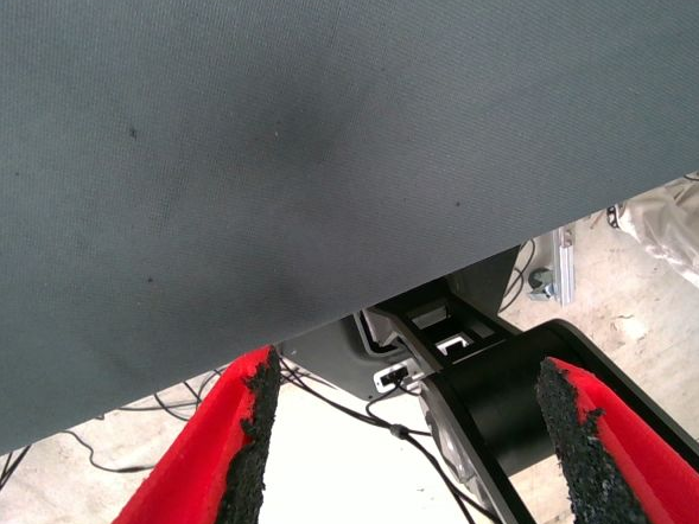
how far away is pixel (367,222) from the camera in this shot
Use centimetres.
It's roughly 16 cm from the lens.
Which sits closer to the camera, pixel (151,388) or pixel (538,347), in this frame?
That would be pixel (151,388).
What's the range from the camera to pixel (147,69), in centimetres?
Looks like 12 cm.
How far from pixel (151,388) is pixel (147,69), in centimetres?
It's about 11 cm.
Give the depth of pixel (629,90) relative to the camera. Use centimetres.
About 17 cm.
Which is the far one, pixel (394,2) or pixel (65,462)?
Pixel (65,462) is more distant.
